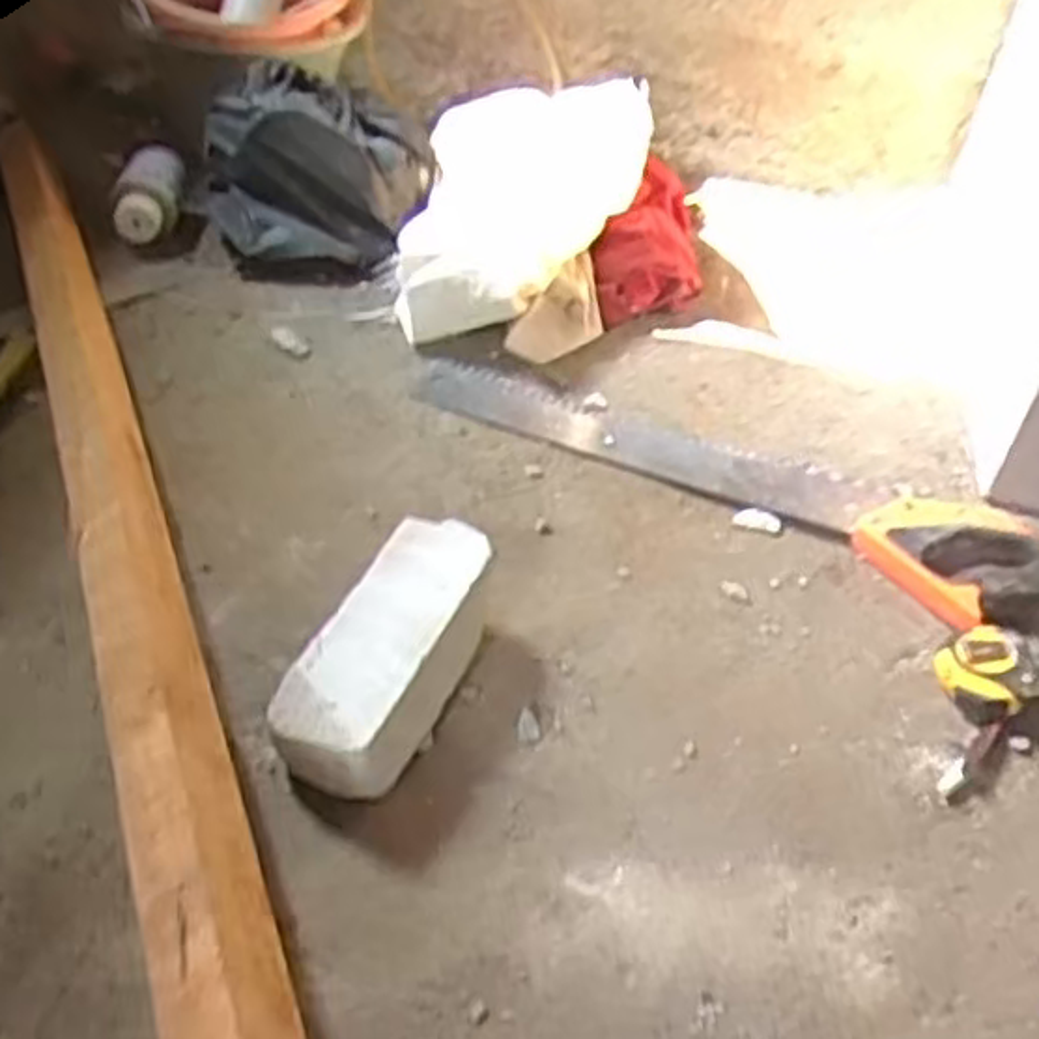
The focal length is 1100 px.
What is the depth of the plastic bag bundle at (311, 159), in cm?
110.3
